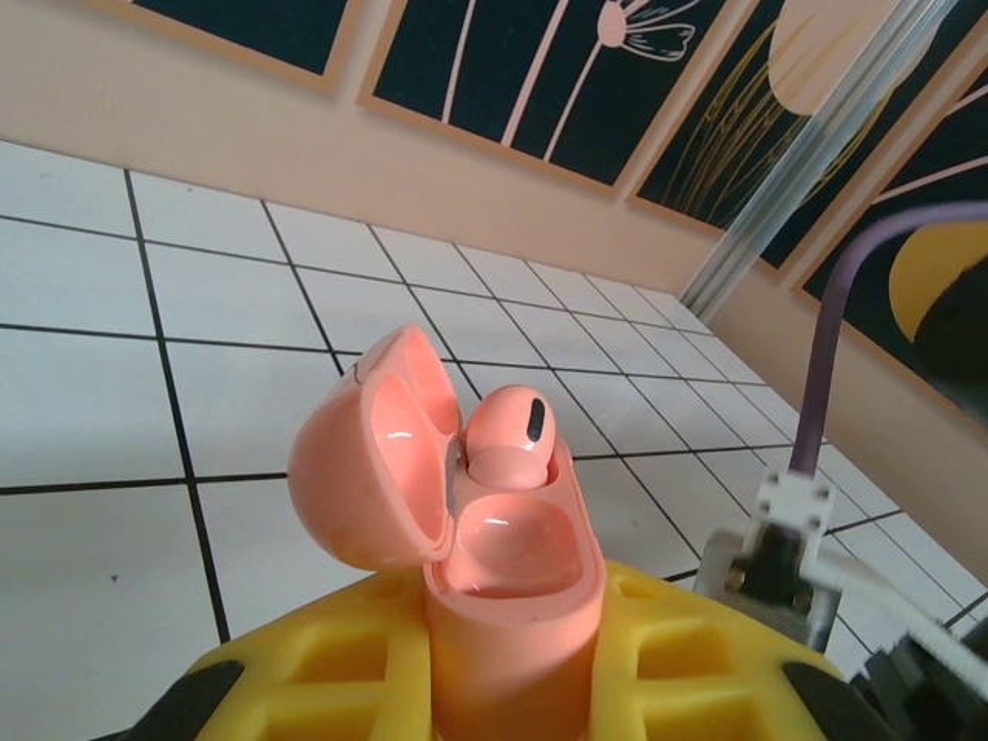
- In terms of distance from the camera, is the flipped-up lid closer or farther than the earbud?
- closer
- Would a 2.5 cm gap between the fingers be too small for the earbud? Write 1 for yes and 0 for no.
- 0
